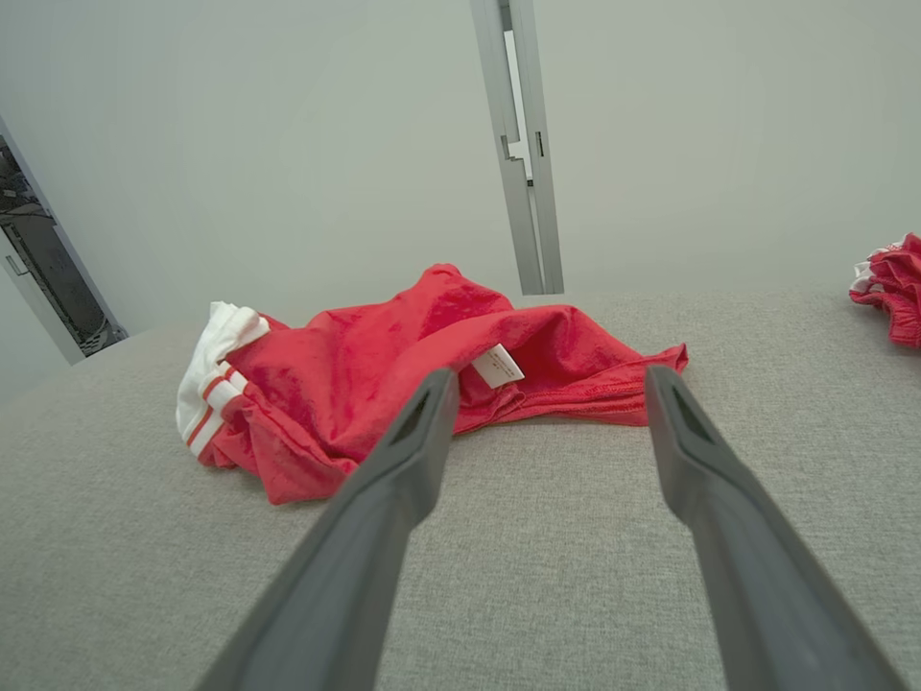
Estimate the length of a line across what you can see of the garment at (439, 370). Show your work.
Physical size ≈ 28.3 cm
Opposite edges: (176, 415), (618, 341)
Size in pixels = sqrt((618 - 176)^2 + (415 - 341)^2) = 448 px
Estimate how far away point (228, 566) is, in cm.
24.7
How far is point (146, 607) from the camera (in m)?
0.235
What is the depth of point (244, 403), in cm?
25.4
